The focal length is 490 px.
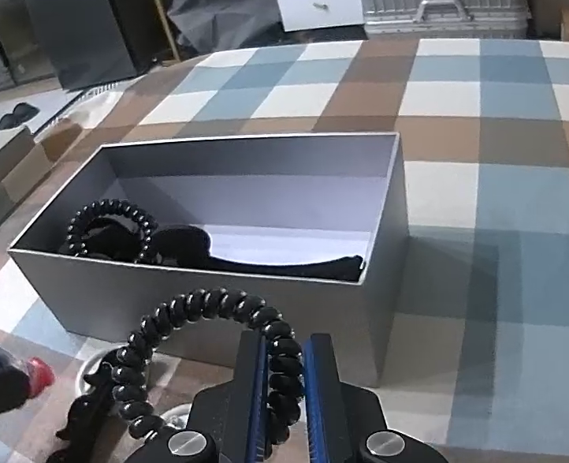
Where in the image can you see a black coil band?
(193,305)

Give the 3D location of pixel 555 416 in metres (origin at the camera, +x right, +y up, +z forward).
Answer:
(0.109, -0.075, 0.164)

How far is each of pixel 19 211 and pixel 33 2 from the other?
2.011 m

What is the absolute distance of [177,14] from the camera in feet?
6.042

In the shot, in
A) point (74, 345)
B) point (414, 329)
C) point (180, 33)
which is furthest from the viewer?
point (180, 33)

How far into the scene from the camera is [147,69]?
203.9 cm

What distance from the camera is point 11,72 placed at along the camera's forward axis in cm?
234.5

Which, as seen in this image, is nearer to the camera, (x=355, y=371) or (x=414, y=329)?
(x=355, y=371)

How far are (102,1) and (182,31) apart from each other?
0.395 m

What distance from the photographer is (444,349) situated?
204mm

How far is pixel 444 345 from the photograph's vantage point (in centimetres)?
20.5

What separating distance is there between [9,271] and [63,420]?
159mm

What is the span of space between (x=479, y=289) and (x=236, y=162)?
14.5cm

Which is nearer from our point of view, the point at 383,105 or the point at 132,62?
the point at 383,105

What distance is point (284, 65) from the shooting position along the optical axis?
0.501m

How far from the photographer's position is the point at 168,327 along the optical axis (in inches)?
5.23

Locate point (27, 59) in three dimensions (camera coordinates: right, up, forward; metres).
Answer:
(-1.401, 0.930, 2.265)

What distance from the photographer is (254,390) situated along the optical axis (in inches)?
3.88
